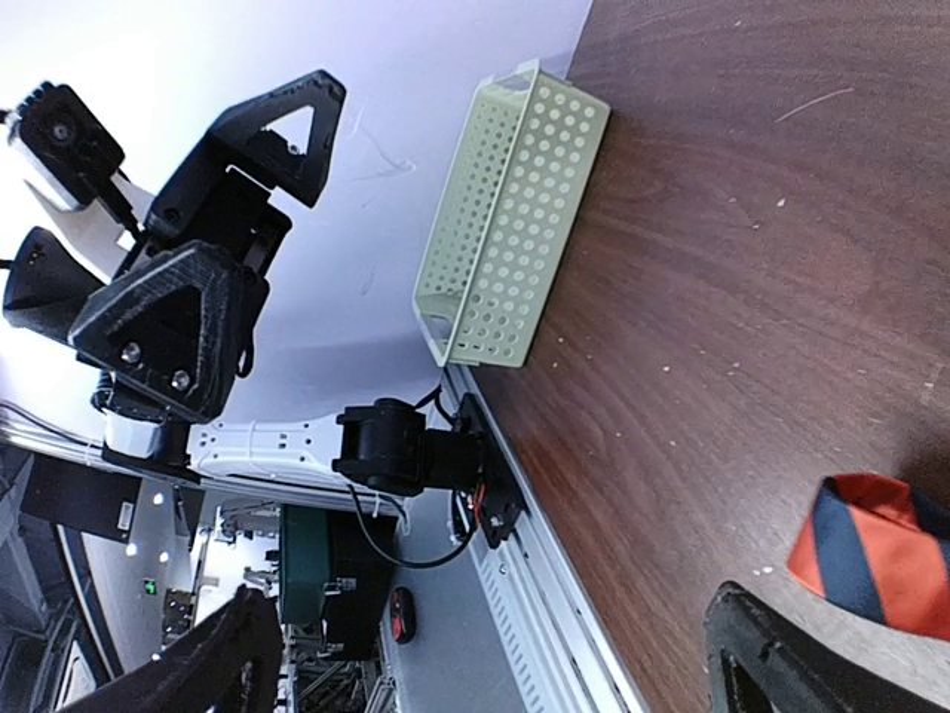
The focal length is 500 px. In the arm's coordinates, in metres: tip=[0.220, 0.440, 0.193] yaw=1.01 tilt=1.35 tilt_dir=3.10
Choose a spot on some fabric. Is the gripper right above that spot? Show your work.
Fabric: at (872, 548)
Going straight down, the gripper lands at: (811, 590)
Gap right in the image ≈ 0.026 m
Gap up in the image ≈ 0.007 m
Image right, in the arm's axes = (cos(yaw), sin(yaw)) = (cos(1.01), sin(1.01)) = (0.532, 0.847)
Image up, in the arm's axes = (-sin(yaw), cos(yaw)) = (-0.847, 0.532)
Move = gap right × image right + gap up × image up = 0.026 × (0.532, 0.847) + 0.007 × (-0.847, 0.532) = (0.008, 0.026) m
Goal = tip + move = (0.220, 0.440) + (0.008, 0.026) = (0.228, 0.466) m
Length of the move = √(0.008² + 0.026²) = 0.027 m
Lined up (within 0.02 m)? 0.027 ≥ 0.02, so no
